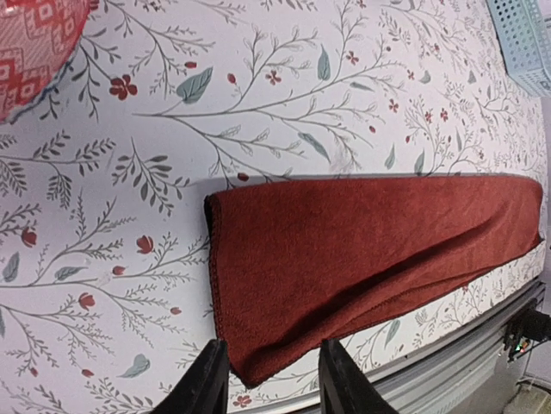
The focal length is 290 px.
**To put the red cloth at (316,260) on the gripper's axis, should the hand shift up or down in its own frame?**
down

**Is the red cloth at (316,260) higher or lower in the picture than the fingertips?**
higher

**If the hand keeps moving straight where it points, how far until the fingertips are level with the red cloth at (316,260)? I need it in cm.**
11.9cm

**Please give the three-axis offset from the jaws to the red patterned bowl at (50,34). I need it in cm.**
left: 14.5cm / up: 13.0cm / forward: 10.2cm

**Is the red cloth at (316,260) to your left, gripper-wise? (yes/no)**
no

